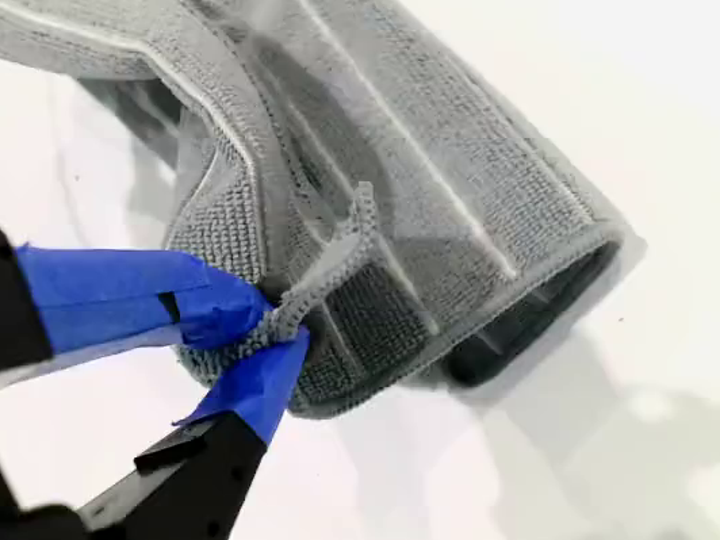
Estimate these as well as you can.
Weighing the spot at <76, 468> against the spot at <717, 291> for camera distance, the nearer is the spot at <717, 291>.
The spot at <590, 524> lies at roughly 20.0 cm from the camera.
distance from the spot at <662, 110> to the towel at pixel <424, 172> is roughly 7.1 cm
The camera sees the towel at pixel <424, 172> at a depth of 18.0 cm.
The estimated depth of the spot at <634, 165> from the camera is 18.6 cm.
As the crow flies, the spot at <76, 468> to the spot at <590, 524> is 30.2 cm.
